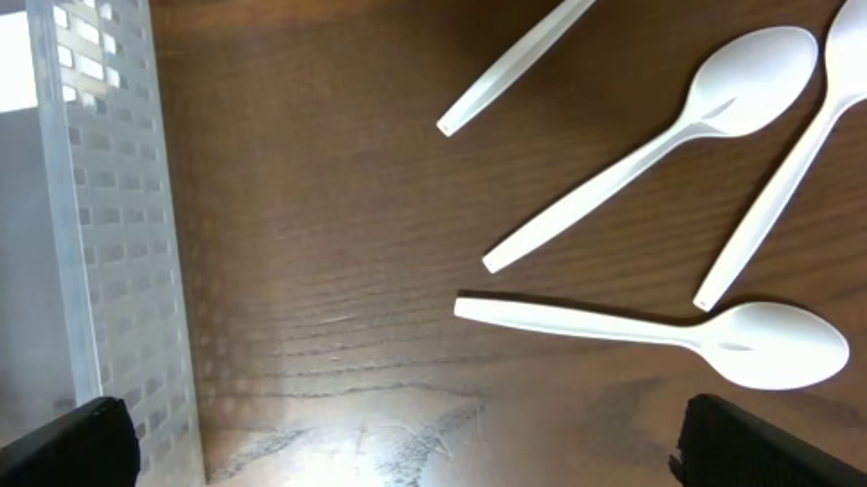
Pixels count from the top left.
Q: If I poke the white handle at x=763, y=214 on its right side, will it slide toward the centre of the photo?
A: yes
Q: After mirroring the image left-to-right, on which side of the gripper, left or right, would the white handle sit?
A: left
